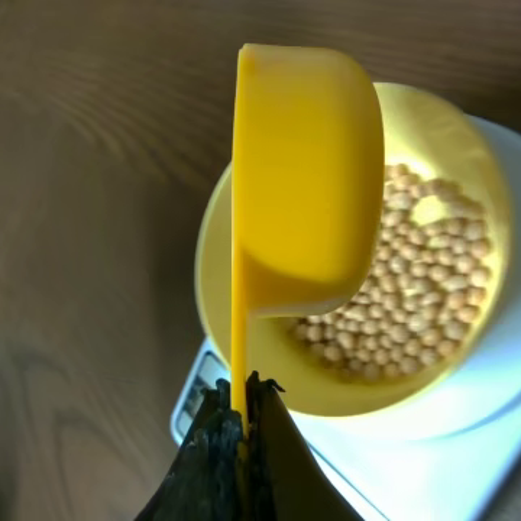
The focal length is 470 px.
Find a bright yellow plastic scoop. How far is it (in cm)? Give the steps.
Pixel: (307, 151)
Opposite edges: (233, 235), (374, 236)
Apparent span = sqrt((374 - 233)^2 + (236 - 235)^2) = 141 px
Actual span: about 3.0 cm
Depth = focal length * actual span / apparent span = 470 * 3.0 / 141 = 10.0 cm
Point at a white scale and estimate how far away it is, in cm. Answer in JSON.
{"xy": [423, 469], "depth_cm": 18.2}
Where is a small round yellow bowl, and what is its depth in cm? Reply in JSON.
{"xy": [431, 139], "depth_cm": 15.9}
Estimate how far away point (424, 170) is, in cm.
17.3
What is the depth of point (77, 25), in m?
0.550
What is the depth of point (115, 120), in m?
0.440
